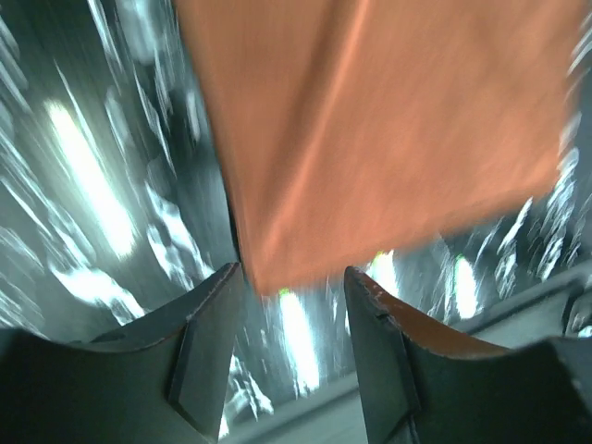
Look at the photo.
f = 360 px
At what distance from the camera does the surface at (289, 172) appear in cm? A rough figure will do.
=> about 23 cm
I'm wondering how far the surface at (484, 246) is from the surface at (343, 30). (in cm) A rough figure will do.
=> about 24 cm
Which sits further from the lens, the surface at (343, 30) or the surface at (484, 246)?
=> the surface at (484, 246)
